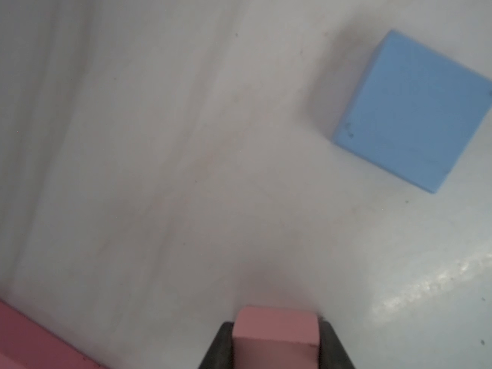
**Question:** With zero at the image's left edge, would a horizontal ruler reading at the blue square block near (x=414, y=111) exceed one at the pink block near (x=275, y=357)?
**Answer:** Yes.

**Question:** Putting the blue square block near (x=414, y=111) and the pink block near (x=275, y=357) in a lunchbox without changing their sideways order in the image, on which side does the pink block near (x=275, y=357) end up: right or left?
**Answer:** Left.

